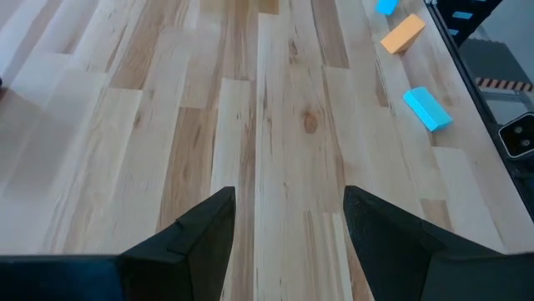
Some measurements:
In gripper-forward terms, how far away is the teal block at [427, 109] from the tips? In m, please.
0.251 meters
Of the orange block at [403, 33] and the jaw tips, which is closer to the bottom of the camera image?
the jaw tips
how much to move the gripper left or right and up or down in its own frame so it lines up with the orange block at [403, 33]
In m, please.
right by 0.193 meters, then up by 0.086 meters
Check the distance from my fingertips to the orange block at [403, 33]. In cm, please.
40.7 centimeters
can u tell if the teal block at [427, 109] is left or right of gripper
right
